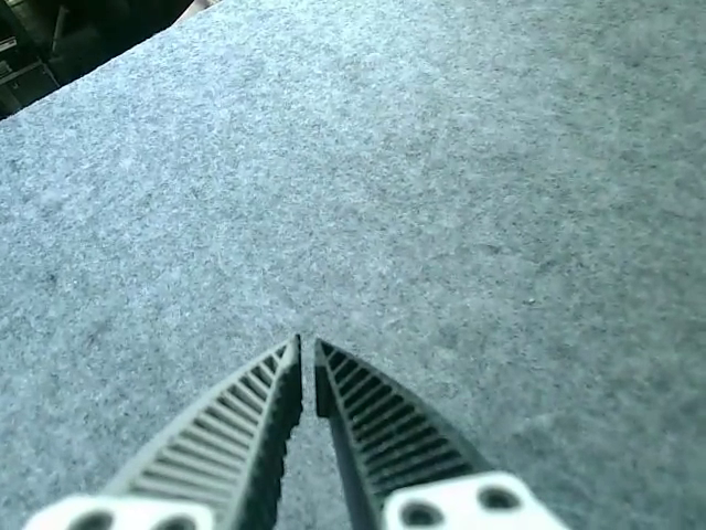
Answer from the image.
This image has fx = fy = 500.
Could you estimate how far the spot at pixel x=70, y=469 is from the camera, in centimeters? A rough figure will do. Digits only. 19
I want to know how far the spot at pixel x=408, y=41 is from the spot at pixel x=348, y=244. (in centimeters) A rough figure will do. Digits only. 16
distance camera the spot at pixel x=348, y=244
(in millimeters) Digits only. 232
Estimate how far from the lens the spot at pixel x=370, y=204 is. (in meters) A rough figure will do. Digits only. 0.24
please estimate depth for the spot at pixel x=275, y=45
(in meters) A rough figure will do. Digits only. 0.33
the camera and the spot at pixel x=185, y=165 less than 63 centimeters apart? Yep
